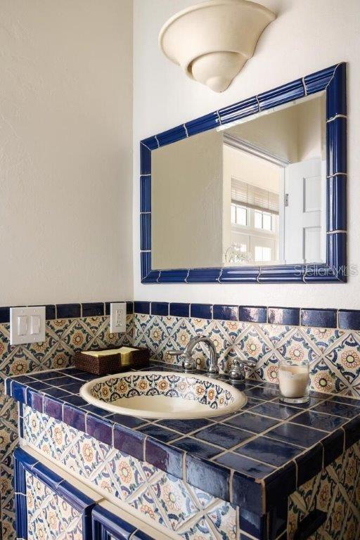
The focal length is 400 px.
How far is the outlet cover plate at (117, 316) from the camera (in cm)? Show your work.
Edges: (118, 302), (118, 333)
True span ≈ 12.3 cm
Span in pixels = 333 - 302 = 31 px
Depth = focal length · true span / span in pixels = 400 · 12.3 / 31 = 158.7 cm
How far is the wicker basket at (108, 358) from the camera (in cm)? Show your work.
Edges: (75, 365), (150, 356)
True span ≈ 25.6 cm
Span in pixels = √((150 - 75)² + (365 - 356)²) = 76 px
Depth = focal length · true span / span in pixels = 400 · 25.6 / 76 = 134.7 cm
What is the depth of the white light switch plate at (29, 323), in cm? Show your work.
Edges: (27, 306), (27, 344)
True span ≈ 12.4 cm
Span in pixels = 344 - 306 = 38 px
Depth = focal length · true span / span in pixels = 400 · 12.4 / 38 = 130.5 cm
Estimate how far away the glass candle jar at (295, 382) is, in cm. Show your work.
Edges: (293, 360), (293, 403)
True span ≈ 10.8 cm
Span in pixels = 403 - 360 = 43 px
Depth = focal length · true span / span in pixels = 400 · 10.8 / 43 = 100.5 cm
